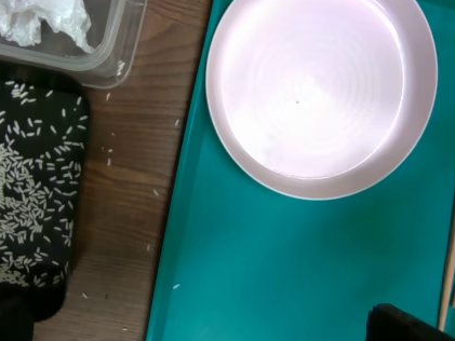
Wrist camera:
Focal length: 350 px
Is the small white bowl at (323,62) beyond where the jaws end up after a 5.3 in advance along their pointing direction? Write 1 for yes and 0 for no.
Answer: 1
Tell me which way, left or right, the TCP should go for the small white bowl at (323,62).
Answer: Aligning the TCP with the small white bowl at (323,62) requires a shift to the right.
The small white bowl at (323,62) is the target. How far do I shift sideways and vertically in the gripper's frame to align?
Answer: To line the gripper up with the small white bowl at (323,62) in its own frame, it should move 4.0 in to the right and 1.7 in up.
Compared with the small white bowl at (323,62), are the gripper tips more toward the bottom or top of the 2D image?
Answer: The gripper tips are closer to the bottom edge than the small white bowl at (323,62).
